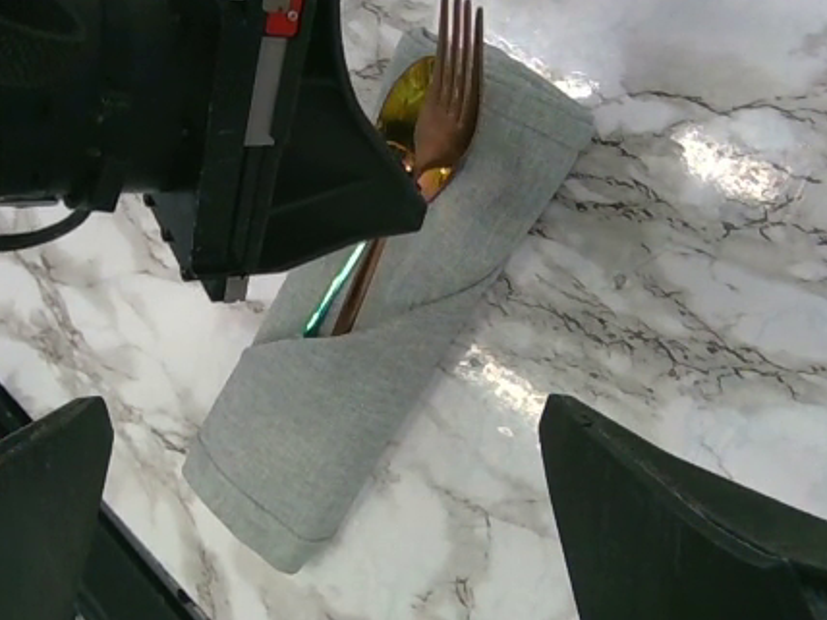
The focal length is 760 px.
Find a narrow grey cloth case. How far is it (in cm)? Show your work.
Position in the image: (306, 416)
Opposite edges: (231, 529), (528, 70)
Size in the image = √((528 - 231)² + (529 - 70)²) = 547 px
True size ≈ 25.1 cm
Depth = focal length × true size / size in the image = 760 × 25.1 / 547 = 34.9 cm
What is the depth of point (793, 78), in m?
0.257
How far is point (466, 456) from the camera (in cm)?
33.2
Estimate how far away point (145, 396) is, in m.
0.449
